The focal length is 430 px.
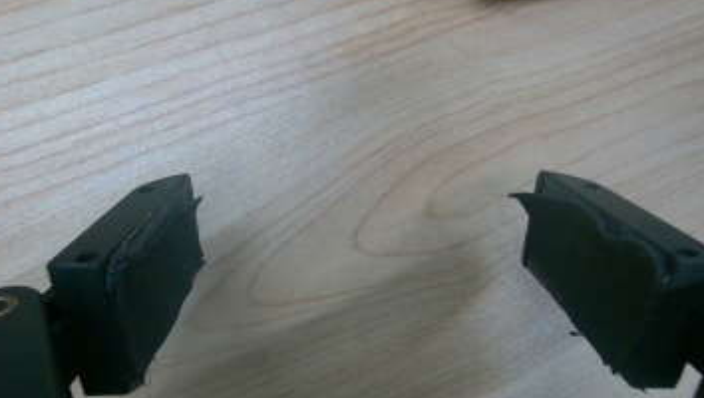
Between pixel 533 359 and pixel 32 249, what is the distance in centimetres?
14.1

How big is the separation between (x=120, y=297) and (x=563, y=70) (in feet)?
0.46

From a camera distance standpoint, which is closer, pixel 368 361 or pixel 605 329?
pixel 605 329

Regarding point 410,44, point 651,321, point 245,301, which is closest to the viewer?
point 651,321

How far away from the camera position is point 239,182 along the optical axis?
0.402ft

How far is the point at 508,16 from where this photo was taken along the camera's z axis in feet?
0.47

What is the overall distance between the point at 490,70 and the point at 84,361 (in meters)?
0.13

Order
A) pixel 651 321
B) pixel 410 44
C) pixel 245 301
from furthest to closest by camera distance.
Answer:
pixel 410 44
pixel 245 301
pixel 651 321

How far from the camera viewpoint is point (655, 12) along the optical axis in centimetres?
14.8

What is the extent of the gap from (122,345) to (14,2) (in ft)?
0.39

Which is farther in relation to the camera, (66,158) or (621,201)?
(66,158)

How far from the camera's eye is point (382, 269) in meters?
0.12

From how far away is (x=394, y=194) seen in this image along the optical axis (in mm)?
126

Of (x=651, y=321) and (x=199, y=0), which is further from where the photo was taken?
(x=199, y=0)

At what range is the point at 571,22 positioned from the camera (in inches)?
5.67

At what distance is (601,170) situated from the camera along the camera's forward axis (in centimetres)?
13.4

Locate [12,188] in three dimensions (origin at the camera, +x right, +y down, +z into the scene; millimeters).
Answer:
(-95, -3, 116)

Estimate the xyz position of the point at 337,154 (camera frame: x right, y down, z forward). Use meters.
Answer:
(-0.005, -0.013, 0.127)

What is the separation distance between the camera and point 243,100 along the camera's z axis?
5.01 inches

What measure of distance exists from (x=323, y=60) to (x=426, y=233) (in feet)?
0.20

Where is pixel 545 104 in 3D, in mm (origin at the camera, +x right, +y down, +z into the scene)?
(60, -29, 137)

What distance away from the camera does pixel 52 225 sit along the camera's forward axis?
11.5cm

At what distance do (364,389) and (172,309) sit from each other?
57 mm
